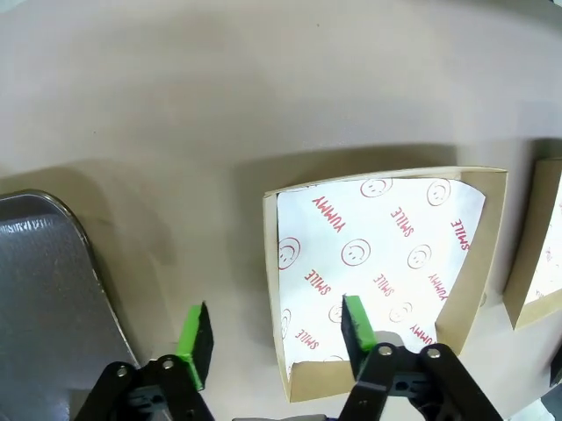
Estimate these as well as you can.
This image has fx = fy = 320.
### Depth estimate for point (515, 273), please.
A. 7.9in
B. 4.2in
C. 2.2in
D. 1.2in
A

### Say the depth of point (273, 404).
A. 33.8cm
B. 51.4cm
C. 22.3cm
C

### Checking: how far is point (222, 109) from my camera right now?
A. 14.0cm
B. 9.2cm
A

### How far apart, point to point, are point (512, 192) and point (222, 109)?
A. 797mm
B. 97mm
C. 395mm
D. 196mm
D

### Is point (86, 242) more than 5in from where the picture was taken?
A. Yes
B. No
A

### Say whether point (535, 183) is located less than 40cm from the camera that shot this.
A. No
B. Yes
B

